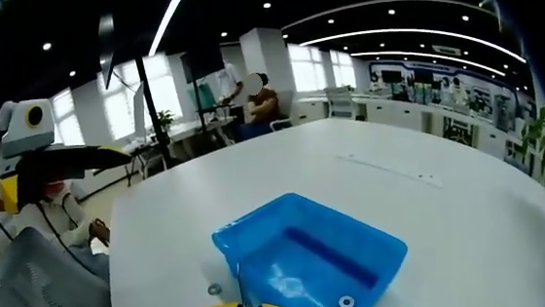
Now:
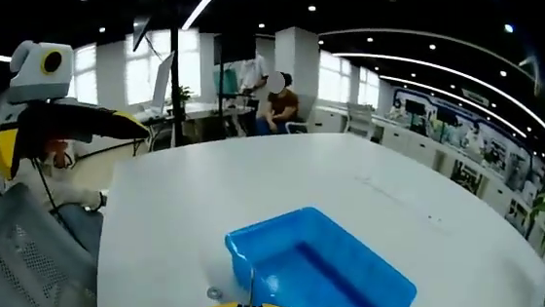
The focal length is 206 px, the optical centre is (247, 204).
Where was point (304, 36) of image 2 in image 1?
[267, 34]
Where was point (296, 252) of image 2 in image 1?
[285, 238]
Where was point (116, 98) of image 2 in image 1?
[101, 136]
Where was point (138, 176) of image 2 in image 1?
[135, 204]
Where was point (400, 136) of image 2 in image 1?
[383, 108]
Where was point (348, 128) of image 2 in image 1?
[332, 113]
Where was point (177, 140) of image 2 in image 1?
[168, 164]
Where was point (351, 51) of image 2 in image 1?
[316, 37]
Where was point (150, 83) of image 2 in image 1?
[130, 115]
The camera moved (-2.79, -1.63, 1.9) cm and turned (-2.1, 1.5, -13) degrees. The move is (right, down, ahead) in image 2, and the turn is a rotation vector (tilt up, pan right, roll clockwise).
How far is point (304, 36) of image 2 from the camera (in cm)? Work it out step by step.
In image 1: (267, 34)
Lens distortion: too large to triangulate
Estimated depth: about 283.4 cm
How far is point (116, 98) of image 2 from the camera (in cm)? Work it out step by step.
In image 1: (101, 136)
Lens distortion: too large to triangulate
Estimated depth: about 304.8 cm
